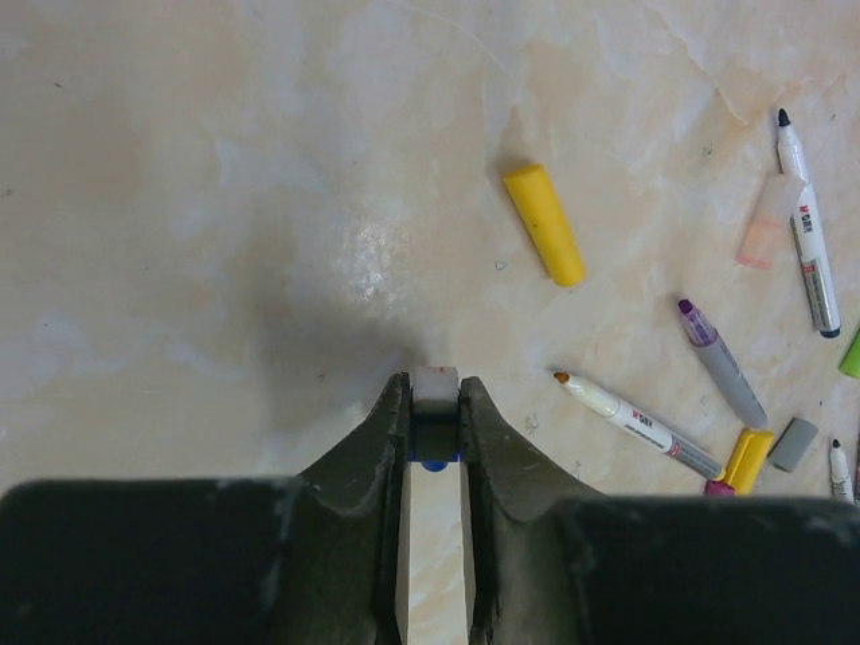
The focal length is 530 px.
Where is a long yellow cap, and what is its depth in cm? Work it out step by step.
Pixel: (530, 184)
Edge pixels: (530, 234), (565, 217)
Apparent size = √((565 - 530)² + (234 - 217)²) = 39 px
True size ≈ 1.2 cm
Depth = focal length · true size / apparent size = 530 · 1.2 / 39 = 16.3 cm
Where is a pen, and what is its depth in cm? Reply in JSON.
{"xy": [808, 231], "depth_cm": 23.3}
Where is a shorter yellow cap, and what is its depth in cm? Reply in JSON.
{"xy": [754, 444], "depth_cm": 26.4}
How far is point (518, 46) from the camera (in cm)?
14.6
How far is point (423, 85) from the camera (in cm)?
13.5
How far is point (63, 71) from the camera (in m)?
0.100
